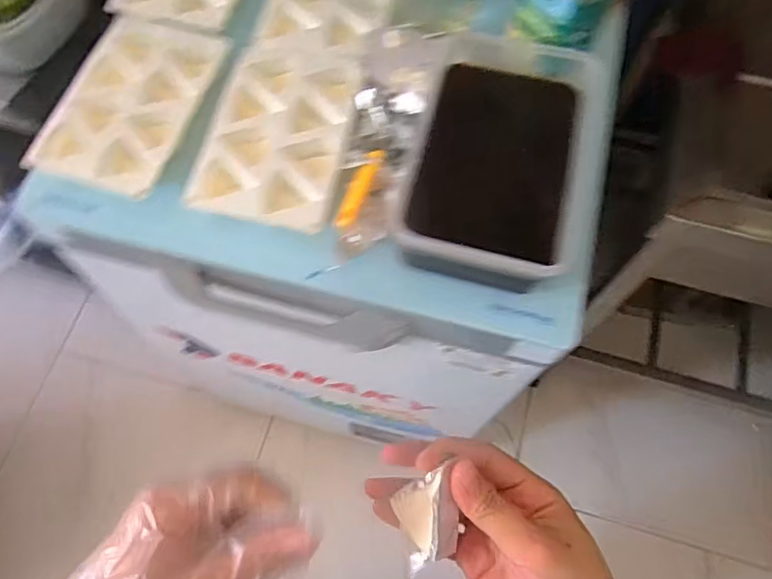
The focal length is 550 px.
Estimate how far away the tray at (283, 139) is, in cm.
60.4
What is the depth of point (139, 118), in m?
0.61
